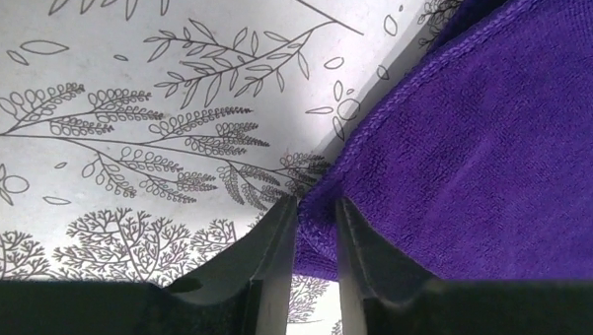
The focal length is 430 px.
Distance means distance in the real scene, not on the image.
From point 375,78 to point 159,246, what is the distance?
3.55 inches

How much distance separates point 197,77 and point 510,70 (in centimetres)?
10.7

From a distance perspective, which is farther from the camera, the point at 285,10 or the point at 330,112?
the point at 330,112

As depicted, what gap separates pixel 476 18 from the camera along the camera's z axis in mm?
131

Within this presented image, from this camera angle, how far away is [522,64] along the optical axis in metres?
0.144

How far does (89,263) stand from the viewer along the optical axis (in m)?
0.139

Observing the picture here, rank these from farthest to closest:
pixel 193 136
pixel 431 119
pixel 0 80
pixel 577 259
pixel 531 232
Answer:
pixel 577 259 → pixel 531 232 → pixel 431 119 → pixel 193 136 → pixel 0 80

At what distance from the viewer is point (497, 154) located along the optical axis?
0.167m

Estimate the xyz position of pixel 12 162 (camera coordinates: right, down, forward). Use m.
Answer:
(-0.073, -0.002, 0.113)

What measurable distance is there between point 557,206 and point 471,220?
56mm

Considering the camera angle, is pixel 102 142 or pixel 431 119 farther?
pixel 431 119

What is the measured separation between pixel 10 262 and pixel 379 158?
119 mm

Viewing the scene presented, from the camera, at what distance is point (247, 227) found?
152 mm

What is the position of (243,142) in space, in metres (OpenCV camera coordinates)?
(-0.016, -0.008, 0.132)

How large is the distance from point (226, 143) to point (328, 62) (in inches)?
1.55

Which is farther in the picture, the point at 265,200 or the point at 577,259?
the point at 577,259

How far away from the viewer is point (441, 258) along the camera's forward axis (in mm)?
193

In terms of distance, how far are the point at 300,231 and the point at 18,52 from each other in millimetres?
98

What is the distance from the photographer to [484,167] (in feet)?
0.553

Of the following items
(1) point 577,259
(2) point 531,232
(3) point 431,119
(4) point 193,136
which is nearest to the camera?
(4) point 193,136

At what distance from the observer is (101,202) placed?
12.8 centimetres

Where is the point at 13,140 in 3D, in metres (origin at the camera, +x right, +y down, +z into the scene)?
(-0.071, -0.007, 0.110)

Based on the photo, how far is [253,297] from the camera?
66mm
